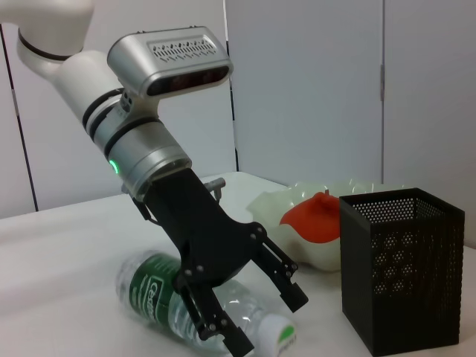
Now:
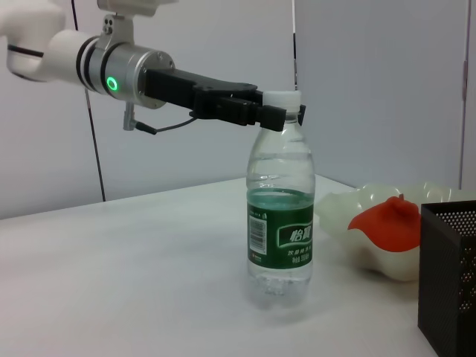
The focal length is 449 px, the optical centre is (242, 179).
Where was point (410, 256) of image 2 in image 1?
[334, 246]
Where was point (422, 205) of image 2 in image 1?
[340, 198]
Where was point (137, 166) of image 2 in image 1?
[71, 173]
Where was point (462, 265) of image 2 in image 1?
[373, 251]
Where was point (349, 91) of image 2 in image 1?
[280, 94]
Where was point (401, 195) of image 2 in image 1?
[327, 191]
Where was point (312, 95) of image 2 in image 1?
[246, 98]
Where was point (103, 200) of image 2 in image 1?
[36, 209]
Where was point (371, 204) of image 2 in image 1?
[301, 200]
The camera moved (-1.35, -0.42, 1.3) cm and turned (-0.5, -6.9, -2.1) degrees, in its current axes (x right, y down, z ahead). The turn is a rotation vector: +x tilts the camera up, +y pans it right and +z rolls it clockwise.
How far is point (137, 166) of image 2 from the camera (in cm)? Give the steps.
Same point in image 1: (71, 173)
Lens distortion: small
Corrected for the turn = (71, 173) rotated by (0.5, 6.9, 2.1) degrees = (131, 164)
Disparity in x = 131 - 137 = -6 px, too small to triangulate
Depth ≈ 86.1 cm
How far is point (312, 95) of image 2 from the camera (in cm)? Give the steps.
Same point in image 1: (246, 98)
Lens distortion: small
Corrected for the turn = (246, 98) rotated by (0.5, 6.9, 2.1) degrees = (304, 94)
Disparity in x = 304 - 312 = -8 px, too small to triangulate
Depth ≈ 87.7 cm
